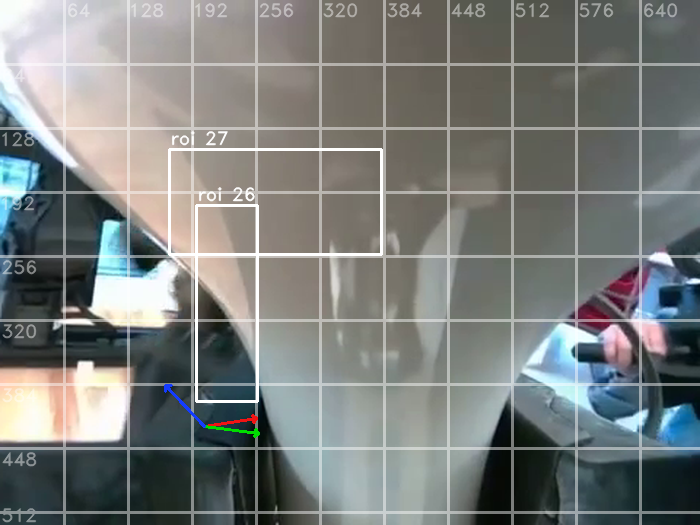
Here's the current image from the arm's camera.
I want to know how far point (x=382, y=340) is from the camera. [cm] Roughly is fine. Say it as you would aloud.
Six centimetres.
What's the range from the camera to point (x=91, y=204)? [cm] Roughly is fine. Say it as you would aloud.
Forty-five centimetres.
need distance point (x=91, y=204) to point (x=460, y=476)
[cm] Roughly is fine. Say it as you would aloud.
Forty-eight centimetres.
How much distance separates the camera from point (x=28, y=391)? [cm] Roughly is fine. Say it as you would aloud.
Forty-two centimetres.
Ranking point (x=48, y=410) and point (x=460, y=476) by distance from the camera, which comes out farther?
Point (x=48, y=410).
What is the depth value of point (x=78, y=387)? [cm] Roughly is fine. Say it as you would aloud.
Forty-five centimetres.
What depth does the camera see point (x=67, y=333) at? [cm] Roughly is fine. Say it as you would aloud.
Fifty centimetres.
